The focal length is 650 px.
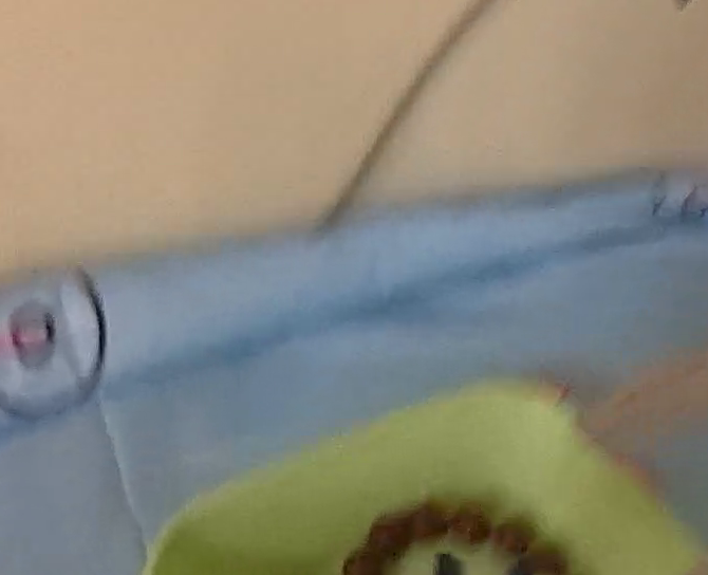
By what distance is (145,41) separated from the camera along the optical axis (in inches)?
9.86

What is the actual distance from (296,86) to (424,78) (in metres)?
0.068

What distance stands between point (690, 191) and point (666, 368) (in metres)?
0.168

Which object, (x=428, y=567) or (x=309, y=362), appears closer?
(x=428, y=567)

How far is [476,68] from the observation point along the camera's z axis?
331 millimetres

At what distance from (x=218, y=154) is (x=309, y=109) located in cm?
4.7

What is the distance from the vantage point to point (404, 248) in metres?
0.342

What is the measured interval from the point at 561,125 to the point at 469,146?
67mm

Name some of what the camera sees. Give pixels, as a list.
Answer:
- brown bead bracelet (408, 530)

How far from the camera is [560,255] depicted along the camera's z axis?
1.261ft

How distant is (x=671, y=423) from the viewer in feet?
0.992

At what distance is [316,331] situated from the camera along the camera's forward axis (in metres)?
0.334

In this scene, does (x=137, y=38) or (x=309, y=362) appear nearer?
(x=137, y=38)

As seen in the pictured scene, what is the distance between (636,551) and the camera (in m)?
0.211

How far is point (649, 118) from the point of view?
41.0 centimetres

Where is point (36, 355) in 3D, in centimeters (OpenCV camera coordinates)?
(-14.5, 2.3, 27.1)

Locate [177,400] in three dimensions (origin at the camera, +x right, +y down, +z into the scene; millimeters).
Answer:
(-83, 49, 294)

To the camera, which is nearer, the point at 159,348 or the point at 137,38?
the point at 137,38
